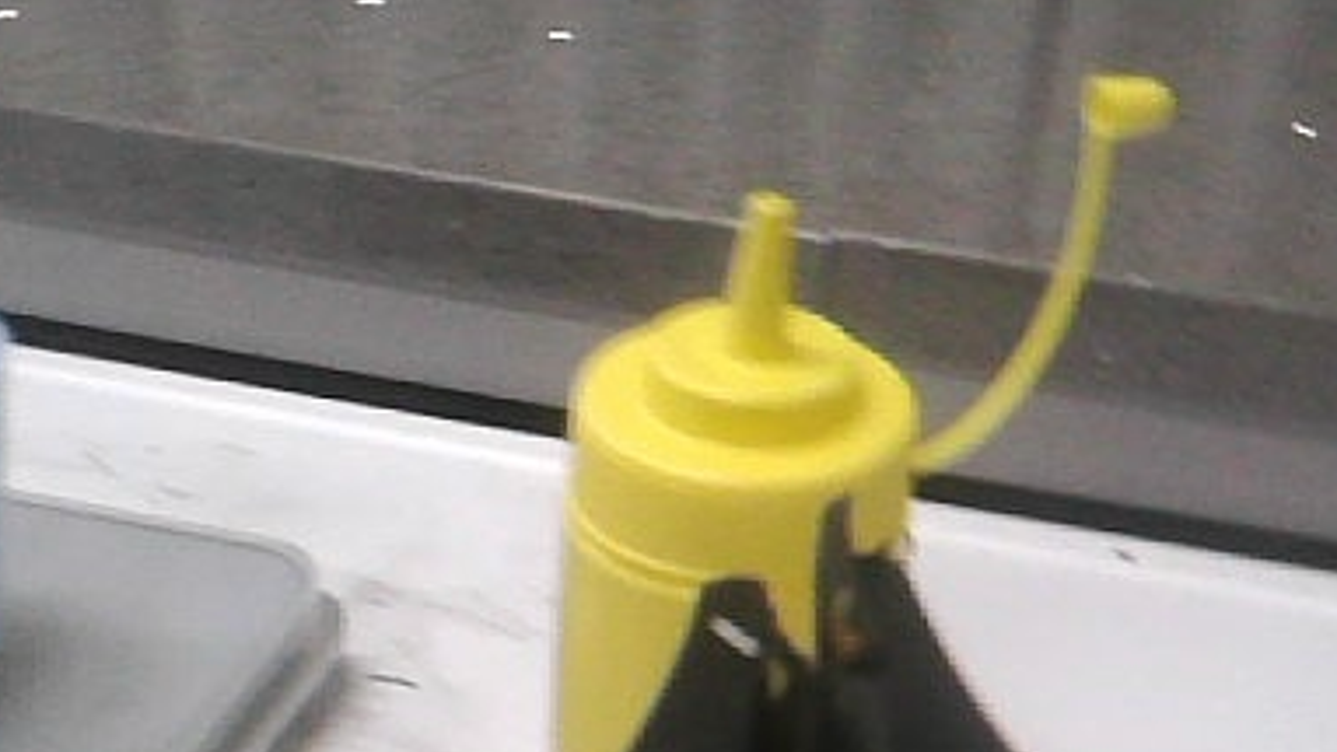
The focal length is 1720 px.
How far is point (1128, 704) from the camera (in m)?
0.484
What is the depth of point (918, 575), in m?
0.533
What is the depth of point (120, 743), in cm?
38.6
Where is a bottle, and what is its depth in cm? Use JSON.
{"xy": [736, 414], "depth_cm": 28.5}
